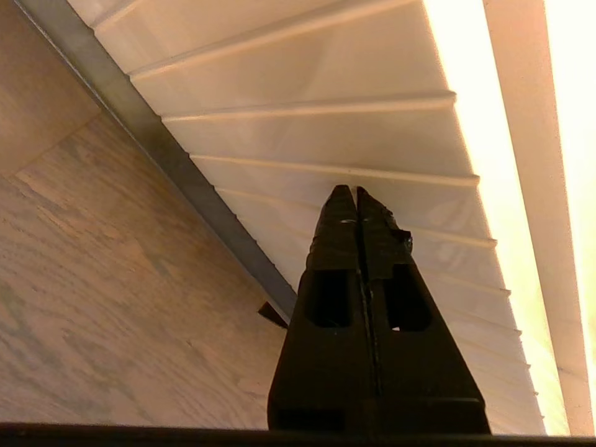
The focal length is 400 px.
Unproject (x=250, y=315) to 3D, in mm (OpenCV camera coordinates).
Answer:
(-72, 141, 613)

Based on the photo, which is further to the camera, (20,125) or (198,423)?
(198,423)

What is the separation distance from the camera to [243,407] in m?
0.624

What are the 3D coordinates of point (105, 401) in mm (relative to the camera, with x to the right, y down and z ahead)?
(-231, 214, 487)

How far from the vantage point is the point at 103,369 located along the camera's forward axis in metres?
0.482

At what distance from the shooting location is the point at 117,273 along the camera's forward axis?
1.566 ft

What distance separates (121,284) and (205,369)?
18.0 cm

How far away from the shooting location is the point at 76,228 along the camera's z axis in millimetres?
443

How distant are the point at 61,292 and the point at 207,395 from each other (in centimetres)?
25.4

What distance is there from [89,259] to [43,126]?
146 millimetres

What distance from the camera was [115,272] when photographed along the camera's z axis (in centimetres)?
47.6

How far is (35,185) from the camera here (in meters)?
0.413

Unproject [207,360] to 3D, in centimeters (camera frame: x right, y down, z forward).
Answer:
(-12.9, 19.5, 57.1)

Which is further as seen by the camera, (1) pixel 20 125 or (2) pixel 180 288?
(2) pixel 180 288

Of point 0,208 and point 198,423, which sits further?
point 198,423

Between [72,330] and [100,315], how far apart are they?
0.100 ft

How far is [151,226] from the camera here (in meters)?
0.497

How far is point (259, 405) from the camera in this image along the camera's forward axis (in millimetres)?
646

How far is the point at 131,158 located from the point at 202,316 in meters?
0.231

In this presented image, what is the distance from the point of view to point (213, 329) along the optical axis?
57.3 cm

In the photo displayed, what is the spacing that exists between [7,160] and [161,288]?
0.707 feet
